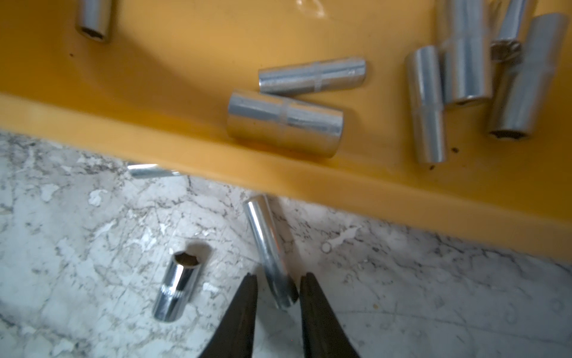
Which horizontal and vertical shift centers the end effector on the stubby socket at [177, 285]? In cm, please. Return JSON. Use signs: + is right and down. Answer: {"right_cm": -4.7, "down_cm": -0.5}
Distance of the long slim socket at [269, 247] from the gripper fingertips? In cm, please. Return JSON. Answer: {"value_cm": 2.0}
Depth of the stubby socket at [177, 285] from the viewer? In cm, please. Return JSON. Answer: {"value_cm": 9.1}
